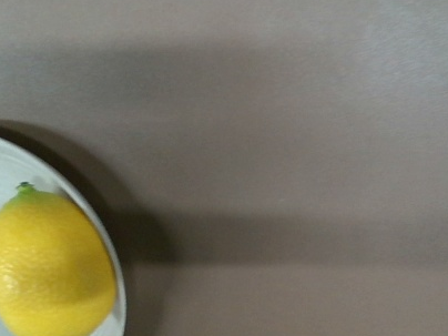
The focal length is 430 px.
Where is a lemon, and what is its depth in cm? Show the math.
Pixel: (50, 278)
Opposite edges: (5, 324), (87, 218)
Apparent size = sqrt((87 - 5)**2 + (324 - 218)**2) = 134 px
Physical size ~ 7.1 cm
Distance from the camera = focal length * physical size / apparent size = 430 * 7.1 / 134 = 22.8 cm
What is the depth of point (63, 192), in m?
0.258
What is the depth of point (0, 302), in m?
0.229
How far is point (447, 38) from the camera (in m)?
0.221
